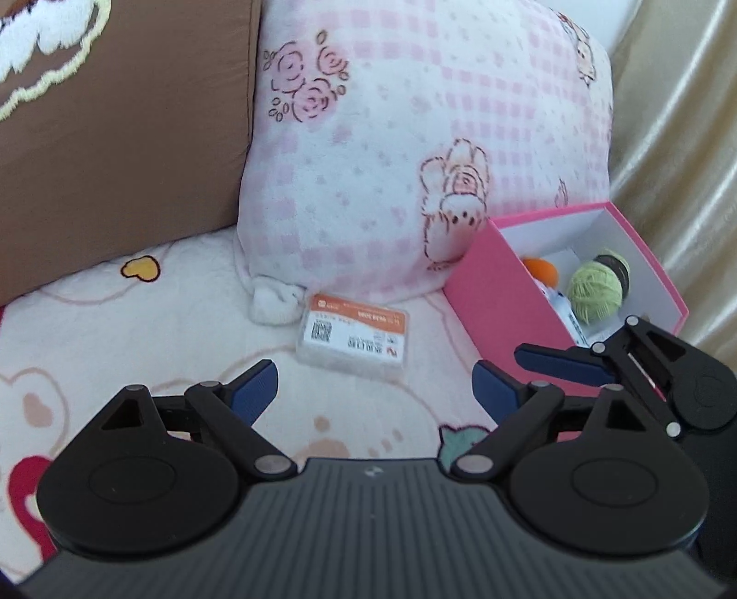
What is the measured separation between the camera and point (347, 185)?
0.866ft

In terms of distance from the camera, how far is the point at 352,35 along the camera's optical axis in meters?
0.224

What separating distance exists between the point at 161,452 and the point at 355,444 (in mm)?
213

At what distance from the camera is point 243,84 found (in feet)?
0.752

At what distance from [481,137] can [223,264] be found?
284 millimetres

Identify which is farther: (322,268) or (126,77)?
(322,268)

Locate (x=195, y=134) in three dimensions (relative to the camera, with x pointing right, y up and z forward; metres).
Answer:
(-0.138, 0.118, 0.227)

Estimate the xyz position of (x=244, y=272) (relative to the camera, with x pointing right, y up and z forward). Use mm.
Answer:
(-114, 11, 295)

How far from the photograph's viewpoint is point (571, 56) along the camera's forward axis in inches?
13.39

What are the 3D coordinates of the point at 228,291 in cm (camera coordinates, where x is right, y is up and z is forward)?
(-12.6, -0.6, 28.6)

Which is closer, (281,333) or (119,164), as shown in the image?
(119,164)

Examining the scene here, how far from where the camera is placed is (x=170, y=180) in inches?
9.46

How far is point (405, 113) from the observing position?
0.882ft

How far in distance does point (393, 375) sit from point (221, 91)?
0.275m

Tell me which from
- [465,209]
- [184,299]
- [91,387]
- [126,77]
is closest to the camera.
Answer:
[126,77]

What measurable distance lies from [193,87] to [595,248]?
1.756 feet

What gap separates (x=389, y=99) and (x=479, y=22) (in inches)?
5.94

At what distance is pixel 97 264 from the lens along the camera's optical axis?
0.814 ft

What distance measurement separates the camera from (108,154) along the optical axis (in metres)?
0.186

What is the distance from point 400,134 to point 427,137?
27 mm

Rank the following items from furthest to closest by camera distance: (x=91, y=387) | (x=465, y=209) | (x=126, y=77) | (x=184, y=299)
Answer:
1. (x=465, y=209)
2. (x=184, y=299)
3. (x=91, y=387)
4. (x=126, y=77)

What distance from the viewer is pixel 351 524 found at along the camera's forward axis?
46mm

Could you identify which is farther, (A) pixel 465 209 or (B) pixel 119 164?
(A) pixel 465 209
